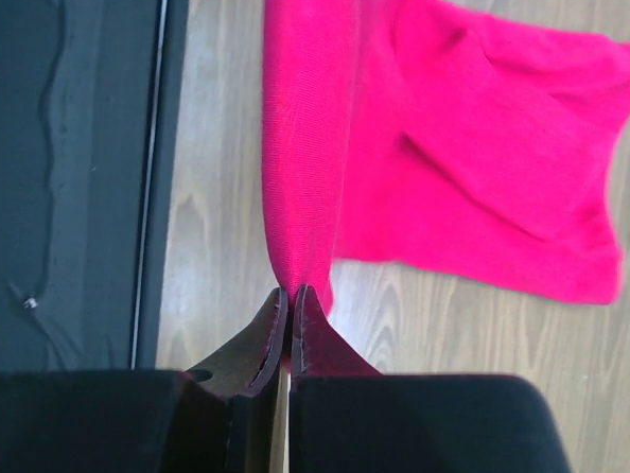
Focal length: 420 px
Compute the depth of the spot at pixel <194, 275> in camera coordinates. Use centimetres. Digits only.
33.3
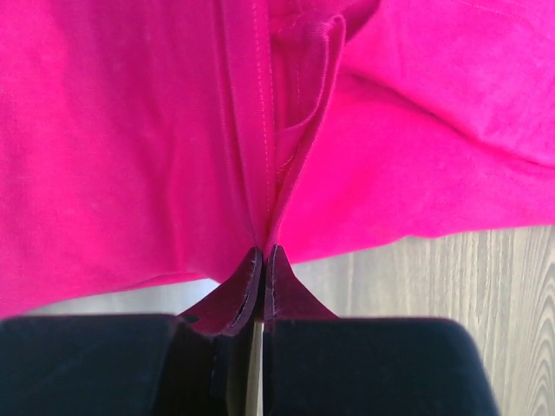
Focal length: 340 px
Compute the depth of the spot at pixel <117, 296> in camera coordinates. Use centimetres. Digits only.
19.6
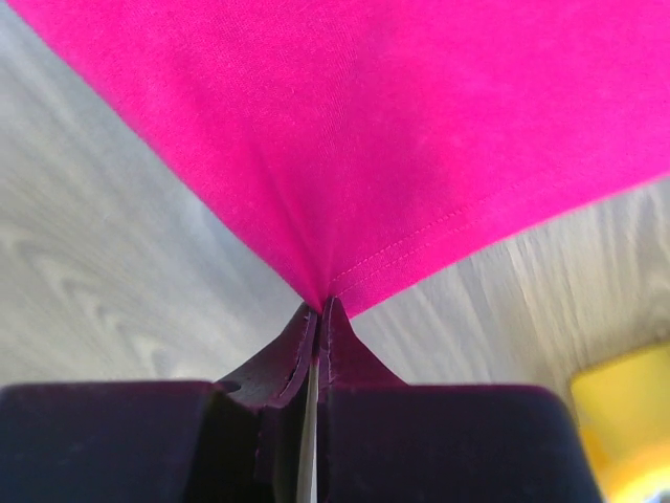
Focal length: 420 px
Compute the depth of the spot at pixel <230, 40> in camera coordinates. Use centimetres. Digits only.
11.4
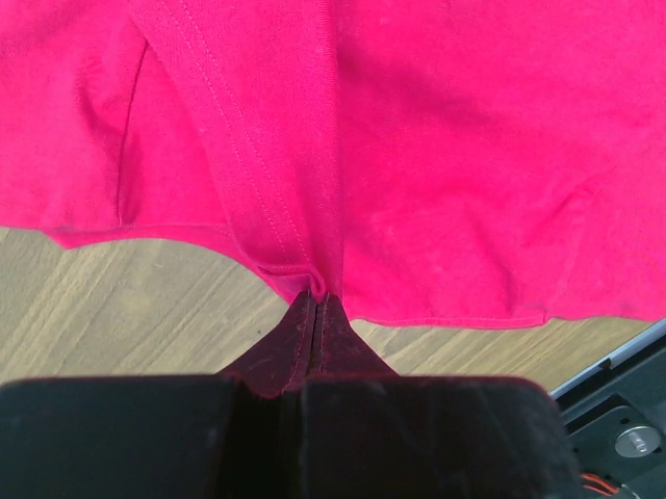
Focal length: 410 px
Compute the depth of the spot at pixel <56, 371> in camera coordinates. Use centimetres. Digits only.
28.2
